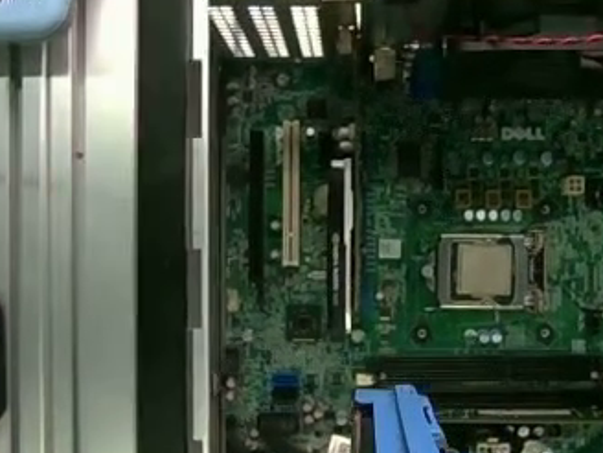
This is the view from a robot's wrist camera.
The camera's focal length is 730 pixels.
How far from the camera would you say pixel 467,330 is? Roughly is fine.
Its depth is about 43 centimetres.
How far from the camera would you say pixel 186,450 is? Roughly is fine.
Its depth is about 29 centimetres.
How far from the camera would you say pixel 418,197 is? Roughly is fine.
Its depth is about 44 centimetres.
How far from the camera would you say pixel 329,61 is? Roughly is fine.
Its depth is about 44 centimetres.
